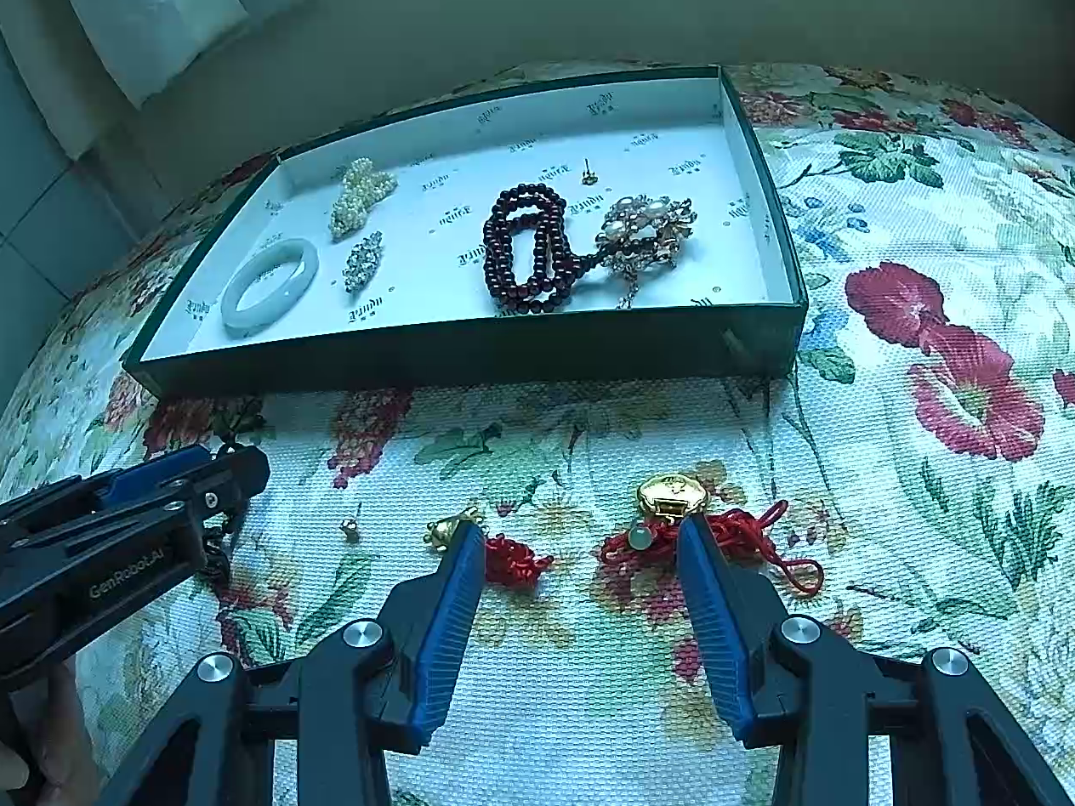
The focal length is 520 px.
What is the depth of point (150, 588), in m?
0.10
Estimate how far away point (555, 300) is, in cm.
20.7
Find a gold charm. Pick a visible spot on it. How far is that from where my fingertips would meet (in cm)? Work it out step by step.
Where the fingertips would meet: at (586, 547), depth ≈ 12.9 cm
Gold charm: at (672, 496), depth ≈ 14.8 cm
Ahead = object depth − fingertip depth = 14.8 − 12.9 = 1.9 cm
Right of the fingertips ≈ 2.5 cm
Down from the fingertips ≈ -1.0 cm
Distance = √(ahead² + right² + down²) = √(1.9² + 2.5² + (-1.0)²) = 3.3 cm
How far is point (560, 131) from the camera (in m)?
0.30
